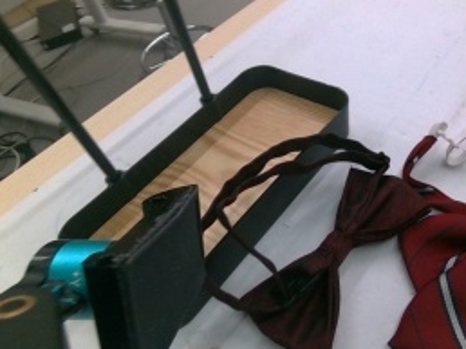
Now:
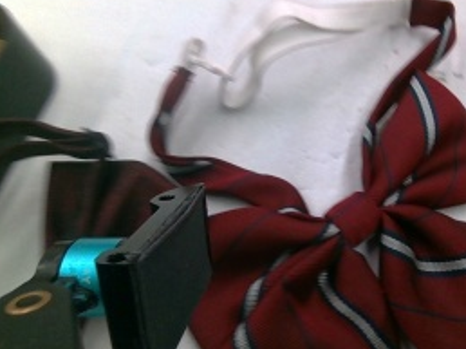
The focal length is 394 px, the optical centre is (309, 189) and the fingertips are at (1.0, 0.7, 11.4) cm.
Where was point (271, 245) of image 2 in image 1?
out of view
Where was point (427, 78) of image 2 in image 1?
out of view
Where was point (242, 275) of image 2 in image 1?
[446, 251]
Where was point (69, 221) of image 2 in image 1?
[357, 197]
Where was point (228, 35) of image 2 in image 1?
[455, 126]
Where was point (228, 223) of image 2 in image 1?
[443, 219]
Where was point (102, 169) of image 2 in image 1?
[380, 175]
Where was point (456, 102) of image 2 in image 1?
out of view
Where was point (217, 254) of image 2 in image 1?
[431, 235]
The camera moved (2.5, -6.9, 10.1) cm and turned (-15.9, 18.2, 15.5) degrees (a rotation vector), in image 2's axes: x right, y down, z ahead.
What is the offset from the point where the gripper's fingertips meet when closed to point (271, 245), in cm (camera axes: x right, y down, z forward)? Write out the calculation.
Same point in image 1: out of view, so can't triangulate
Depth ≈ 13.0 cm
Right of the camera = (x - centre x) · depth / focal length = (271 - 309) · 13.0 / 394 = -1.3 cm
Down from the camera = (y - centre y) · depth / focal length = (245 - 189) · 13.0 / 394 = 1.8 cm
Offset = (right, down, depth) - fingertips = (-1.3, 1.8, 13.0) - (1.0, 0.7, 11.4) = (-2.3, 1.1, 1.6) cm
Is that point where the fingertips would close? maybe
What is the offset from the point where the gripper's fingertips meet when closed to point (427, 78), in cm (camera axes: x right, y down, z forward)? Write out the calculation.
Same point in image 1: out of view, so can't triangulate
Depth ≈ 15.0 cm
Right of the camera = (x - centre x) · depth / focal length = (427 - 309) · 15.0 / 394 = 4.5 cm
Down from the camera = (y - centre y) · depth / focal length = (78 - 189) · 15.0 / 394 = -4.2 cm
Offset = (right, down, depth) - fingertips = (4.5, -4.2, 15.0) - (1.0, 0.7, 11.4) = (3.5, -4.9, 3.6) cm
Is that point where the fingertips would close? no
